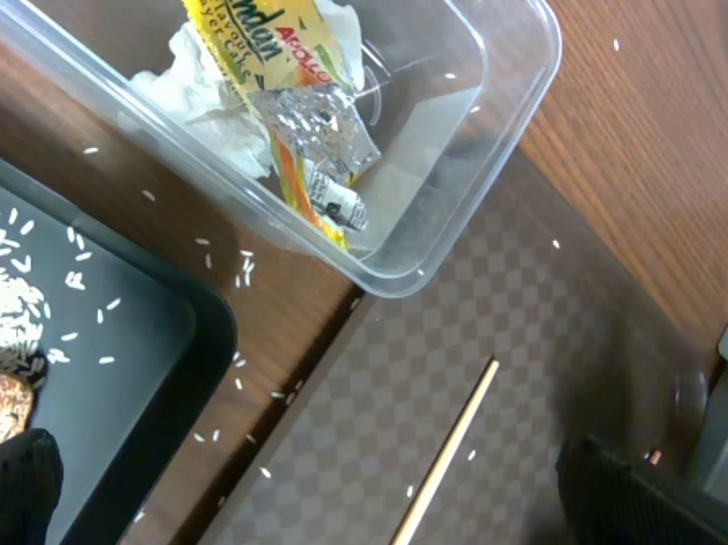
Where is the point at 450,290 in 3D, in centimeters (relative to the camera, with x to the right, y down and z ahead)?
(4.9, 1.0, 31.5)

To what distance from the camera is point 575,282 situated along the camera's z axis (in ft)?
1.193

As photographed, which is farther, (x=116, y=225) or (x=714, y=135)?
(x=714, y=135)

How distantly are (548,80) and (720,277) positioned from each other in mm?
325

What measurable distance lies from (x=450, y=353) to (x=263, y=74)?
18.9 cm

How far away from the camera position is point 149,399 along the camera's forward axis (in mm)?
239

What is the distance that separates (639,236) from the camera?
0.396 meters

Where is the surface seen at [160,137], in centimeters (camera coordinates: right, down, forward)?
(-6.3, -4.2, 15.8)

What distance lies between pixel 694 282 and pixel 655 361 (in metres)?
0.074

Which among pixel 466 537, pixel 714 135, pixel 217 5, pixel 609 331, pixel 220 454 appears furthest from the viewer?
pixel 714 135

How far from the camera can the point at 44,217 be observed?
8.36 inches

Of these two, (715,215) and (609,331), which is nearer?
(609,331)

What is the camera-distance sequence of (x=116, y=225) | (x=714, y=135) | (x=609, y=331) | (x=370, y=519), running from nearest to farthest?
(x=116, y=225), (x=370, y=519), (x=609, y=331), (x=714, y=135)

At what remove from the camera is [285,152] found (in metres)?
0.215

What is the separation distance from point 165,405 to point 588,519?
0.197 meters

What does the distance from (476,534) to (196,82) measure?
309 millimetres

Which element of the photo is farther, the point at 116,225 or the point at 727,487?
the point at 727,487

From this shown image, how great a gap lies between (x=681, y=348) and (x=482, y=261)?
20.5 cm

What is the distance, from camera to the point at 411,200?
22.4cm

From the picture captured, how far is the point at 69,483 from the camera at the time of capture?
0.224 meters

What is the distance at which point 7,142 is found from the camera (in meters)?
0.206

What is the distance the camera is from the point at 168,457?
0.227m

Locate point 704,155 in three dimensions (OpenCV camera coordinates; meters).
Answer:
(0.257, -0.089, 0.425)
